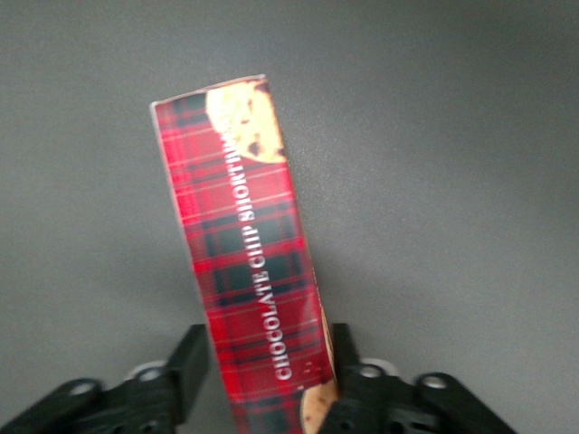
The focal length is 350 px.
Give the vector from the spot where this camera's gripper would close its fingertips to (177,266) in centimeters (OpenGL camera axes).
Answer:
(-5.2, 2.8, -3.2)

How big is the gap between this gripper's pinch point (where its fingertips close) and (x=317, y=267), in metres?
0.051

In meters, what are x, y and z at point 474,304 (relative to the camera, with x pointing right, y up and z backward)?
(0.104, -0.047, -0.198)

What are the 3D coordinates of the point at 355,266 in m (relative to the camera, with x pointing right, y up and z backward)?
(0.035, -0.025, -0.197)

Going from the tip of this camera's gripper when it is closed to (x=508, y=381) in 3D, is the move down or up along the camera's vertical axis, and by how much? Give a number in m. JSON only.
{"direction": "down", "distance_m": 0.038}

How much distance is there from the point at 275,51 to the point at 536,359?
0.230 metres

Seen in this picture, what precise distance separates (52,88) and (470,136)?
238mm

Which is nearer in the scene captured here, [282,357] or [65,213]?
[282,357]

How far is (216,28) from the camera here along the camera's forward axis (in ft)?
0.645

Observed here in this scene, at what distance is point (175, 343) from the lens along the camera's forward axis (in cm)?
19.4

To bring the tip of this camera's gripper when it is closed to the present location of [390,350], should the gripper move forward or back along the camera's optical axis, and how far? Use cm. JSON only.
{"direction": "forward", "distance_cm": 3.3}

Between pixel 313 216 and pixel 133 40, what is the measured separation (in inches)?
5.57

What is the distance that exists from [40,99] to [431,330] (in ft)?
0.834

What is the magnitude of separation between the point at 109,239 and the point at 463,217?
200 mm

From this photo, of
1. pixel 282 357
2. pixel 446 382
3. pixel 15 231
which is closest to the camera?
pixel 446 382

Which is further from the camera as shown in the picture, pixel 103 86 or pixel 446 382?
pixel 103 86

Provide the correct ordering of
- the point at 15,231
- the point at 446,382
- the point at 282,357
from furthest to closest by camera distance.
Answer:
the point at 15,231, the point at 282,357, the point at 446,382

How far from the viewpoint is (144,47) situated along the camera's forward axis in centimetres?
19.5

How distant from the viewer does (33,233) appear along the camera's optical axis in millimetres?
194

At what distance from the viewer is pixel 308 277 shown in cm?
13.3

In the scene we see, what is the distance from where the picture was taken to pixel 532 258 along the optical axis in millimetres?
204

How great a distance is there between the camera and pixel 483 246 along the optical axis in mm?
200

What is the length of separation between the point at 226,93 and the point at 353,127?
91 millimetres

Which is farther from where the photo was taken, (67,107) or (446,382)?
(67,107)

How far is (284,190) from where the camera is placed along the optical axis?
0.131 meters

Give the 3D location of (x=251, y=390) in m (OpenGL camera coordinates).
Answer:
(-0.015, -0.064, -0.133)

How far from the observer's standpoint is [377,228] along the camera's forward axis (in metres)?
0.197
